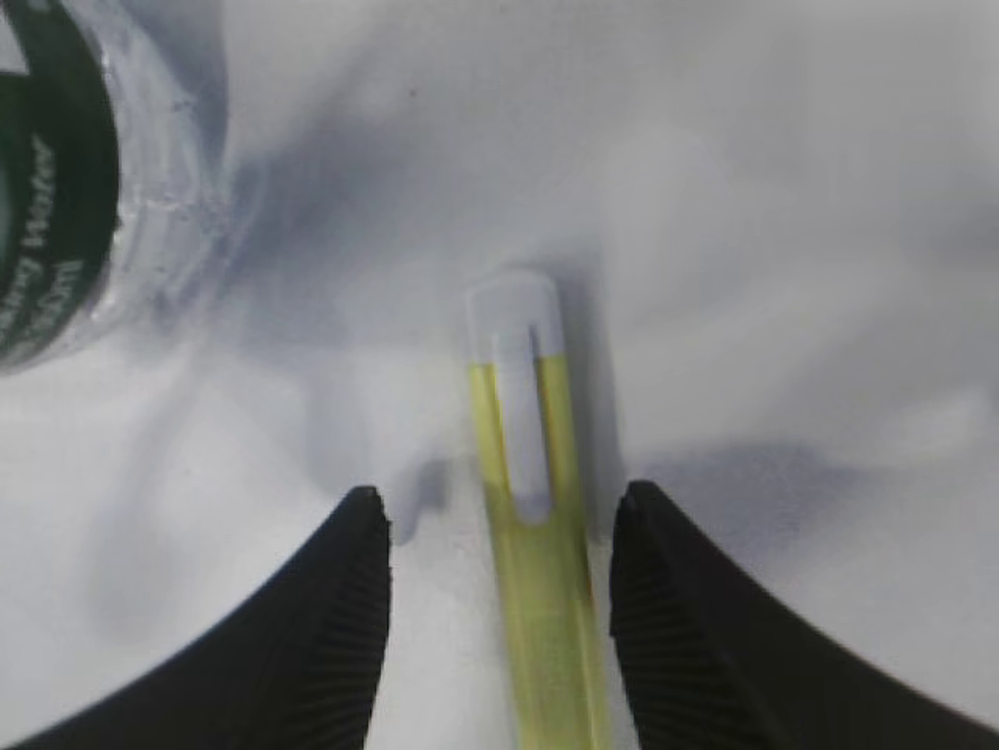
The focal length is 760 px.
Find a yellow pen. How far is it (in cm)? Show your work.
Pixel: (531, 533)
Edge pixels: (487, 518), (582, 507)
Size in pixels = sqrt((582 - 487)^2 + (518 - 507)^2) = 96 px
Real size ≈ 1.5 cm
Distance from the camera = focal length * real size / size in pixels = 760 * 1.5 / 96 = 11.9 cm
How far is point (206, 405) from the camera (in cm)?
13.1
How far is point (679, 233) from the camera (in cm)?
11.8
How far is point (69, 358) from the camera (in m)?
0.13
